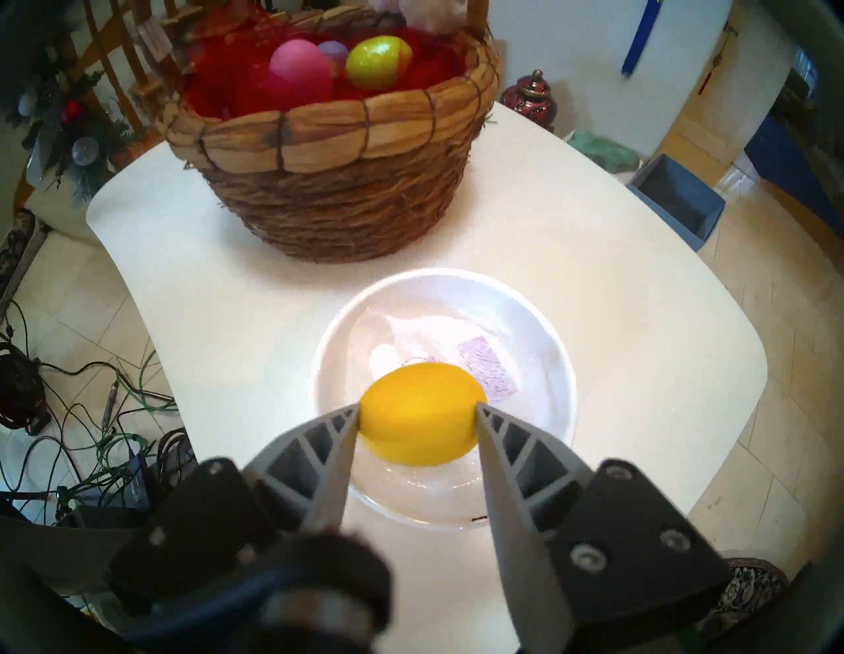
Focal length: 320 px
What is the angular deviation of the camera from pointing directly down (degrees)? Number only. 26
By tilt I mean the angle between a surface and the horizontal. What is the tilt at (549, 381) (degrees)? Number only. 69
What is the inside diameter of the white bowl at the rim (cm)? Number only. 13
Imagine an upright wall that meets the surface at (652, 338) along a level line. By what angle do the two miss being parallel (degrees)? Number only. 90
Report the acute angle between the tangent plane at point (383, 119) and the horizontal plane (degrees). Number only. 51
